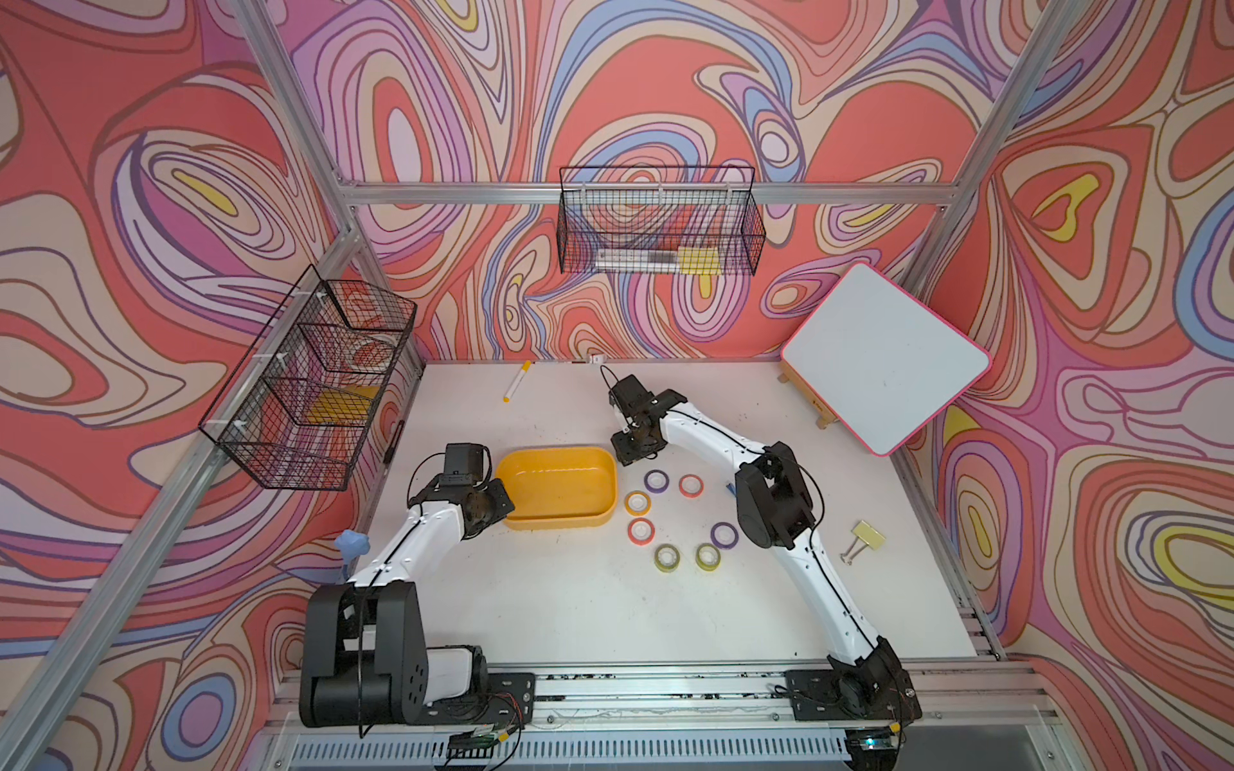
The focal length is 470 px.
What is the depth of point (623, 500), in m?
0.974
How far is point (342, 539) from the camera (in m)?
0.667
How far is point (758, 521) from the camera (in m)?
0.635
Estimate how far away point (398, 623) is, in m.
0.459
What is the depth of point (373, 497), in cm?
103.5
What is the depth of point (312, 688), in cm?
41.8
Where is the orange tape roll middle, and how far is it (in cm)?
(637, 502), 97.2 cm
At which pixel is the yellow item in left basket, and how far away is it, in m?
(343, 404), 0.725 m
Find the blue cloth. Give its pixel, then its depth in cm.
(352, 545), 67.0 cm
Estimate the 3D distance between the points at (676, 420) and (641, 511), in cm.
29.4
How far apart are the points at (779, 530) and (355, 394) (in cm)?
64.7
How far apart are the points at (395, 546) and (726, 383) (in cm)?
86.6
